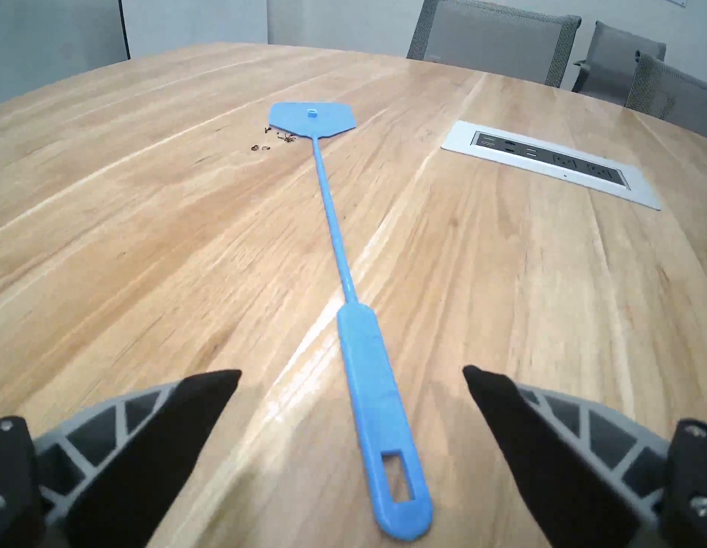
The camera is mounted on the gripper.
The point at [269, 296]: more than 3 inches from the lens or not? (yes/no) Yes
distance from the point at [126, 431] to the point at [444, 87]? 28.5 inches
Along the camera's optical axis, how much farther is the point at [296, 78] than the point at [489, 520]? 19.4 inches
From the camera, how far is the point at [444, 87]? 25.5 inches
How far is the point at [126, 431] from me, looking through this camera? 2.8 inches
